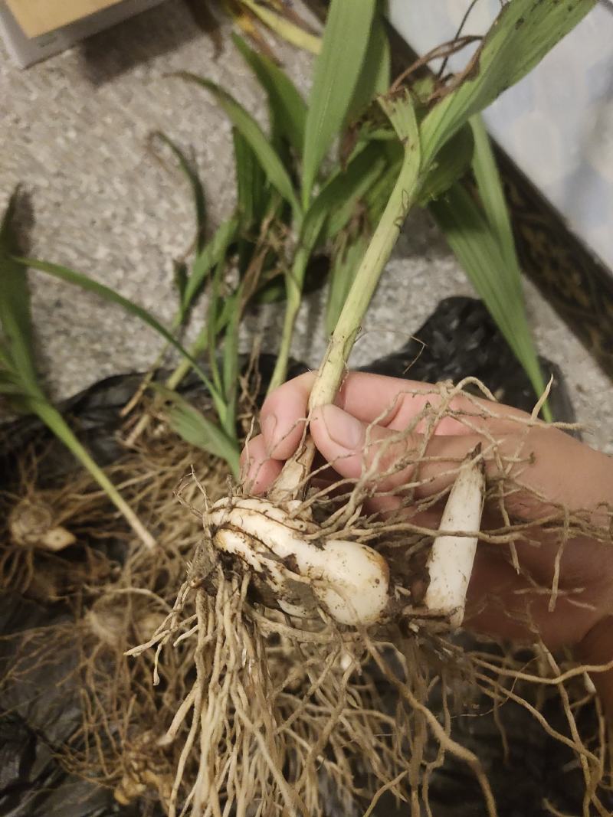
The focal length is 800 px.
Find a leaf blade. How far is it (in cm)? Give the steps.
Location: (123, 304)
Edges: (17, 258), (221, 399)
Size in the image = √((221 − 17)² + (399 − 258)²) = 248 px
Real size ≈ 11.3 cm
Distance from the camera = focal length × real size / size in the image = 800 × 11.3 / 248 = 36.5 cm
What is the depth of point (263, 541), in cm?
25.1
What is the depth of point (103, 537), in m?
0.412
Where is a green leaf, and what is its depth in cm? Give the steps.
Location: (488, 272)
Edges: (449, 191), (543, 390)
Size in the image = √((543 − 449)² + (390 − 191)²) = 220 px
Real size ≈ 10.4 cm
Distance from the camera = focal length × real size / size in the image = 800 × 10.4 / 220 = 37.8 cm
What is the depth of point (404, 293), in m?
0.451
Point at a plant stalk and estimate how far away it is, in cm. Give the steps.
Location: (352, 321)
Edges: (281, 498), (414, 155)
Size in the image = √((414 − 281)² + (498 − 155)²) = 368 px
Real size ≈ 13.6 cm
Distance from the camera = focal length × real size / size in the image = 800 × 13.6 / 368 = 29.6 cm
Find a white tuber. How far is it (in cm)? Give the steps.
Location: (302, 561)
Edges: (210, 512), (385, 607)
Size in the image = √((385 − 210)² + (607 − 512)²) = 199 px
Real size ≈ 6.2 cm
Distance from the camera = focal length × real size / size in the image = 800 × 6.2 / 199 = 24.9 cm
